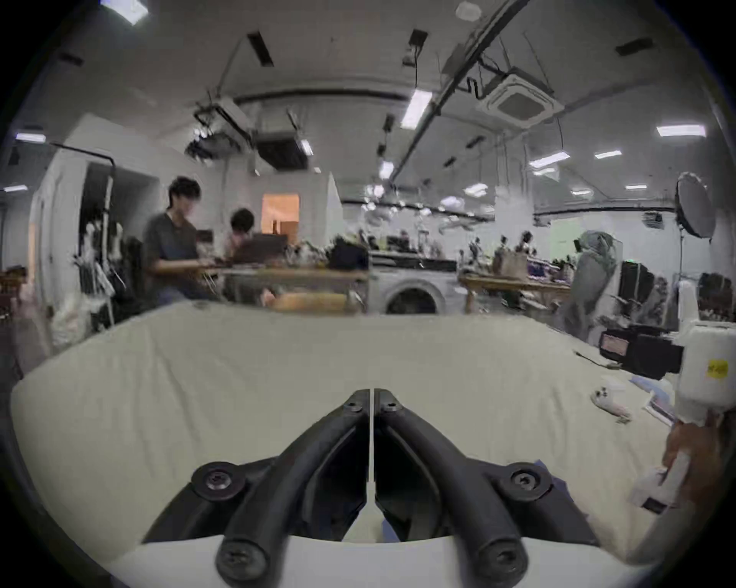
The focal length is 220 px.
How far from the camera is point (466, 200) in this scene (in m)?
7.486

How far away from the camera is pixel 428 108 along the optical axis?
10.033 feet

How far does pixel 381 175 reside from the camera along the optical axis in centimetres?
685.7

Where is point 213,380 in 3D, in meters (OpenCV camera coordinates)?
(-0.334, 0.185, 0.372)

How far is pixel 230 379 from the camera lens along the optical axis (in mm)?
392

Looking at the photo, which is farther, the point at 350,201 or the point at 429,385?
the point at 350,201

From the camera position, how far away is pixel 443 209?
25.798 feet

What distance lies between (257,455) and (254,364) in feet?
0.905

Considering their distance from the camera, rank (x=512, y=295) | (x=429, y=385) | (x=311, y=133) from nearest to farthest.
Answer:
(x=429, y=385)
(x=512, y=295)
(x=311, y=133)

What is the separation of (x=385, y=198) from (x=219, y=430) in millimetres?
8175

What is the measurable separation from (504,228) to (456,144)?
3.323 m

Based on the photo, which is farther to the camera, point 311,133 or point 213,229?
point 311,133

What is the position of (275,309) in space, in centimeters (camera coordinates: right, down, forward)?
(-43.4, 7.2, 96.1)

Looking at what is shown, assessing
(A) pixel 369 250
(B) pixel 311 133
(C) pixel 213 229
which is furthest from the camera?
(B) pixel 311 133

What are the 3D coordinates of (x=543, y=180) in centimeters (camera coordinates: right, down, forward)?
(561.7, -367.1, 487.9)

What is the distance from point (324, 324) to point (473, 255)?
6.519m

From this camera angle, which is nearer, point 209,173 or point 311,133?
point 209,173

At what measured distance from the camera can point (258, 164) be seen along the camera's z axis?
5112 mm

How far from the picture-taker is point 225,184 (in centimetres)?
456.4

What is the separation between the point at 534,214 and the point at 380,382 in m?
7.696

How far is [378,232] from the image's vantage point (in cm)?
767.7

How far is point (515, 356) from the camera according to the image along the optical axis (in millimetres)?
577

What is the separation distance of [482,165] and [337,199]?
525.0 cm
